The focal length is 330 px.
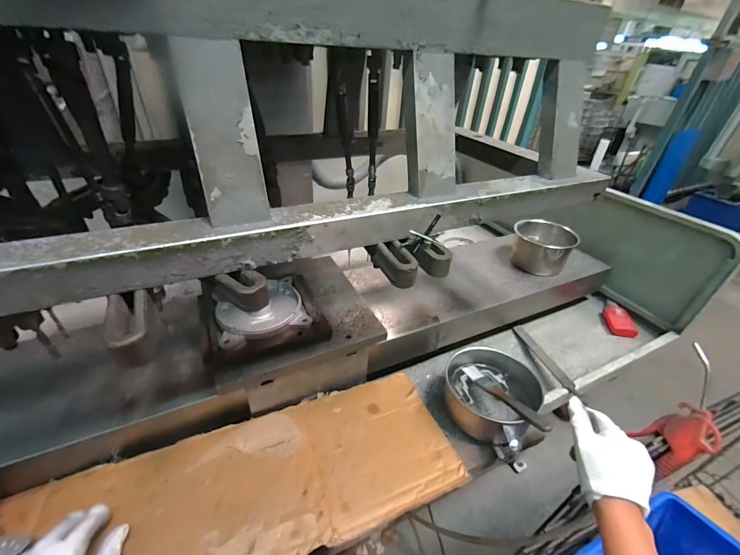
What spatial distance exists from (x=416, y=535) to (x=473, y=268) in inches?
34.71

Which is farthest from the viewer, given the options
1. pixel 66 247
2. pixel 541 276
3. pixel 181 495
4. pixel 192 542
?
pixel 541 276

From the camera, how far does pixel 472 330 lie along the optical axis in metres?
0.742

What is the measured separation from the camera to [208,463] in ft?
1.546

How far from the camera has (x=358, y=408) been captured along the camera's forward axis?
0.556 meters

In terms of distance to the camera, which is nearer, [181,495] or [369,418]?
[181,495]

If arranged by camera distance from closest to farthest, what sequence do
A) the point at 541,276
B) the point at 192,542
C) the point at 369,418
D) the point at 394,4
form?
1. the point at 394,4
2. the point at 192,542
3. the point at 369,418
4. the point at 541,276

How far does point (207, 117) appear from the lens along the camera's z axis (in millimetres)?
291

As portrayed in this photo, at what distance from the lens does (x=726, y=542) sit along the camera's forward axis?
2.464 feet

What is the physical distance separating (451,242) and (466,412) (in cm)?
76.2

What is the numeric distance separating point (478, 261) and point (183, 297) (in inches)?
30.87

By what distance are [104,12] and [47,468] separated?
0.549m

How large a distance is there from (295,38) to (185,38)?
94 millimetres

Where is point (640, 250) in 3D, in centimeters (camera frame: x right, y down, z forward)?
(74.5, -7.4, 90.5)

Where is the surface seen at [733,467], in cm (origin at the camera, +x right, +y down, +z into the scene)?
(117.6, 61.5, 106.1)

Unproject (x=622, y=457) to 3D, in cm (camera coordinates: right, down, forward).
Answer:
(29.9, 21.4, 38.9)

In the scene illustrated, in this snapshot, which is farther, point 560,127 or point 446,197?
point 560,127

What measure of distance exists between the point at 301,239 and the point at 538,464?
1.364 metres

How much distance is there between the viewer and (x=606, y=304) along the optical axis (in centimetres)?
91.9

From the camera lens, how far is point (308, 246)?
0.350 meters

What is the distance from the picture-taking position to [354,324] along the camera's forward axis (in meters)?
0.592

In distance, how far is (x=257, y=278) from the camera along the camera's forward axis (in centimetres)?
32.1

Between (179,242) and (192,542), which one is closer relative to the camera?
(179,242)
